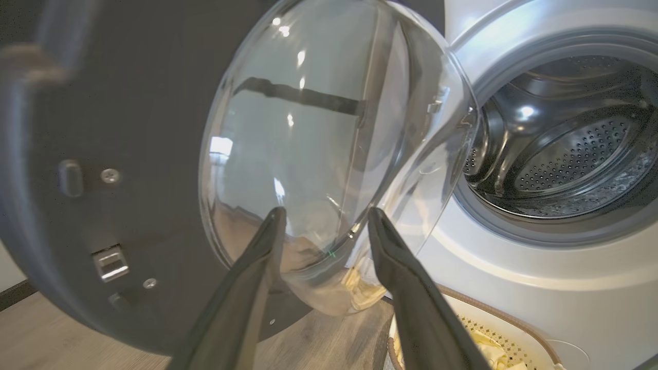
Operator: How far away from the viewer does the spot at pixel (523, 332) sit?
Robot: Approx. 0.467 m
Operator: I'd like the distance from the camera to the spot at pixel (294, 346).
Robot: Approx. 0.560 m
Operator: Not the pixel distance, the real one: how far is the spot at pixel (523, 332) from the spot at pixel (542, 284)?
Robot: Approx. 0.110 m
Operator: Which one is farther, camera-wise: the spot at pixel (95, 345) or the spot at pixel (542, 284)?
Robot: The spot at pixel (95, 345)
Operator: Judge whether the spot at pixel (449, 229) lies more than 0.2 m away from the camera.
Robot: Yes
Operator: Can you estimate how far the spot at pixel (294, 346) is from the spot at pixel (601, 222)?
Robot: Approx. 0.619 m
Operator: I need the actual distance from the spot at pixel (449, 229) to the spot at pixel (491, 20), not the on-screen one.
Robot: Approx. 0.354 m
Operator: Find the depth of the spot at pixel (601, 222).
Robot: Approx. 0.371 m
